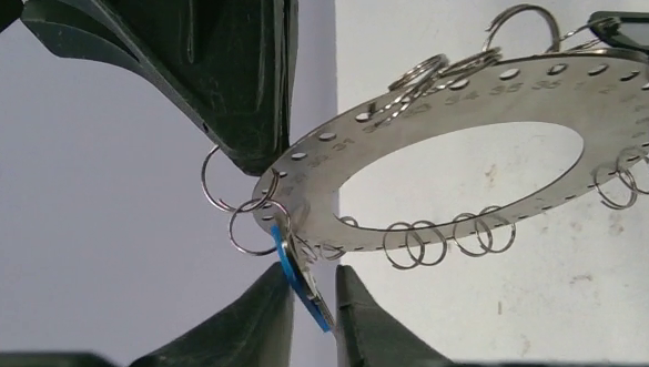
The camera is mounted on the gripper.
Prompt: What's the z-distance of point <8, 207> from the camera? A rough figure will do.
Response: around 63 cm

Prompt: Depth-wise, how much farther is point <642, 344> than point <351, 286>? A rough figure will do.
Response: around 19 cm

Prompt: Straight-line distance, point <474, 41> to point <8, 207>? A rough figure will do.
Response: around 61 cm

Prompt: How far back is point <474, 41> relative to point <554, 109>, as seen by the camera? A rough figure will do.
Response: around 36 cm

